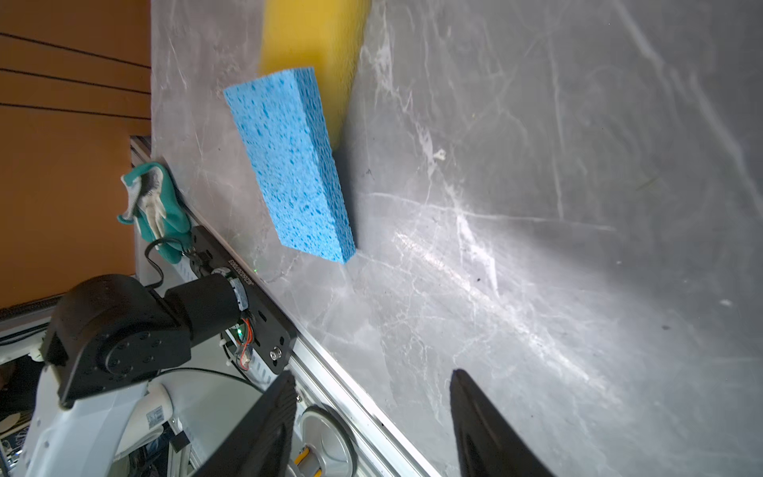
- the yellow sponge @ (311, 30) left/right of gripper: left
- the blue sponge @ (274, 105) left/right of gripper: left
- the yellow sponge @ (311, 30) camera depth: 16.5cm
- the blue sponge @ (274, 105) approach depth from the fingertips: 11.7cm
- Up/down to aim the gripper at the blue sponge @ (274, 105) (camera frame): up
